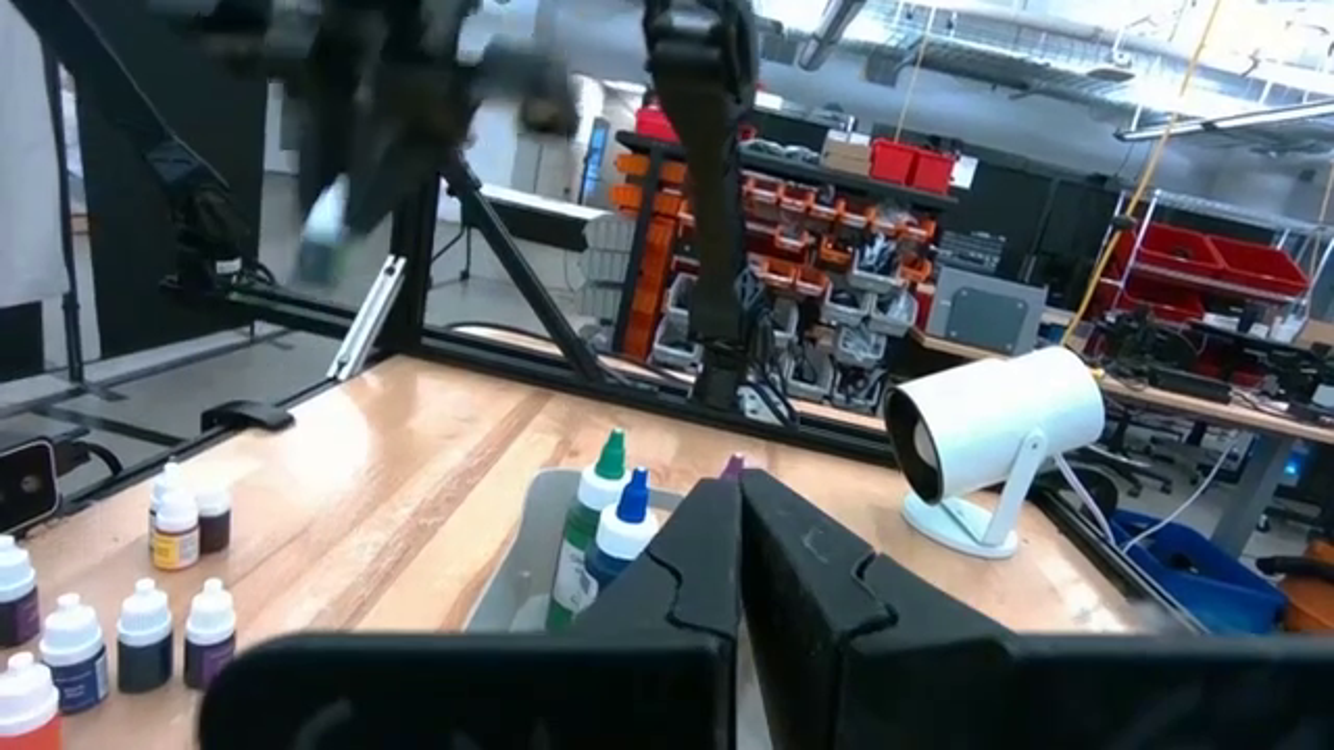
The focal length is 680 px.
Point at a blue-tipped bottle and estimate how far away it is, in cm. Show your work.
Location: (628, 528)
Endpoints: (583, 584), (650, 495)
Span in pixels = sqrt((650 - 583)**2 + (584 - 495)**2) = 111 px
True span ~ 5.7 cm
Distance from the camera = focal length * true span / span in pixels = 680 * 5.7 / 111 = 34.9 cm
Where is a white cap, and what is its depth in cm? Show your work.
Location: (71, 636)
Endpoints: (71, 594), (71, 663)
Span in pixels = 663 - 594 = 69 px
True span ~ 2.6 cm
Distance from the camera = focal length * true span / span in pixels = 680 * 2.6 / 69 = 25.6 cm
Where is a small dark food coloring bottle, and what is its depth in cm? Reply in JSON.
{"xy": [146, 613], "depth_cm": 27.4}
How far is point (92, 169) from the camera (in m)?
2.138
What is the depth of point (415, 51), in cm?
28.6
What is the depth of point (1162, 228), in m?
3.525
